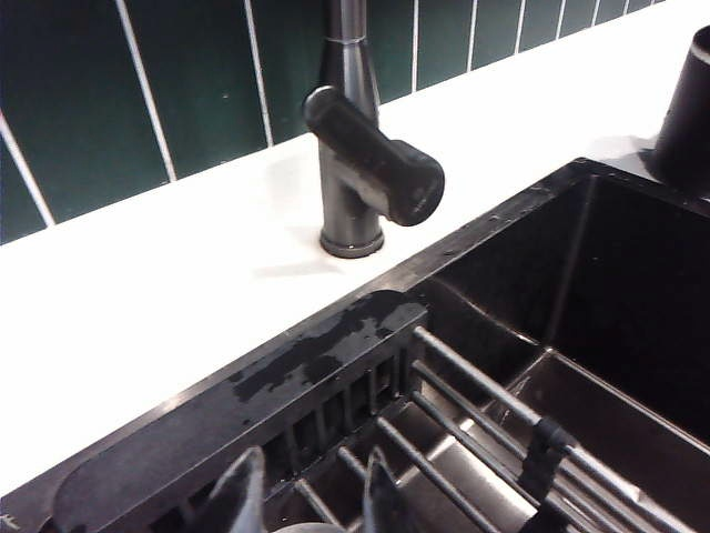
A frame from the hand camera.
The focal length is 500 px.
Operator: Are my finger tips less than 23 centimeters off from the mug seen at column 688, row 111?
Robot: No.
